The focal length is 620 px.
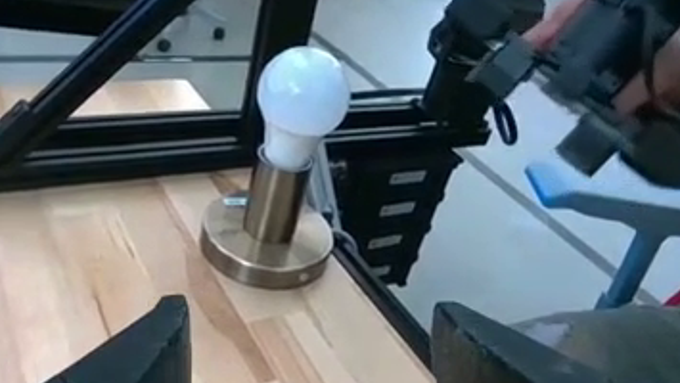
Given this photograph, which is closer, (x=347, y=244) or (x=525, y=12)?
(x=347, y=244)

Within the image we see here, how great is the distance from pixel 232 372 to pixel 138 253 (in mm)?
118

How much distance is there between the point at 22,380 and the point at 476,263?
1.75m

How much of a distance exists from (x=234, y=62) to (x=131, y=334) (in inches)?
110.08

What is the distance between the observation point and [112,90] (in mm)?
594

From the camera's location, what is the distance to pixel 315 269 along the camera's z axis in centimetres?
43.2

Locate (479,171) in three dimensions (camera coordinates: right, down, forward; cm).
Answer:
(53.1, -7.5, 250.6)

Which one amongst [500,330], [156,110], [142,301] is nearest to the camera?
[500,330]

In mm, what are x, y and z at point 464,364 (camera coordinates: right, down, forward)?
(18, 26, 94)

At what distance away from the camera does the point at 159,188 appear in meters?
0.48

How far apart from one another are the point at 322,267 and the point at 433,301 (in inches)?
53.22

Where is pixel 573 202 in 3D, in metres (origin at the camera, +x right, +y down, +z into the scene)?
(0.285, 0.014, 0.809)

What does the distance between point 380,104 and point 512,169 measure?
6.591 ft

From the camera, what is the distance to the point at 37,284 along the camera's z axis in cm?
36.5

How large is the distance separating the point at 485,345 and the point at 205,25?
10.407 ft

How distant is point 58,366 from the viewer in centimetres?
31.9

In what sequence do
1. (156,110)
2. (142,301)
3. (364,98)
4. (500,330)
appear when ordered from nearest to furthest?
(500,330) < (142,301) < (156,110) < (364,98)

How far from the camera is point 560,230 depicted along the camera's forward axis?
88.87 inches

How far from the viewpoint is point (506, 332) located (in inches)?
3.69

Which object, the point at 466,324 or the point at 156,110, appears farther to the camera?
the point at 156,110

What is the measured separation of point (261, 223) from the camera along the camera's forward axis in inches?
16.79

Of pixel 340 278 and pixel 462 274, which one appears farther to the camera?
pixel 462 274

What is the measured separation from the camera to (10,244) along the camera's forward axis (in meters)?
0.39
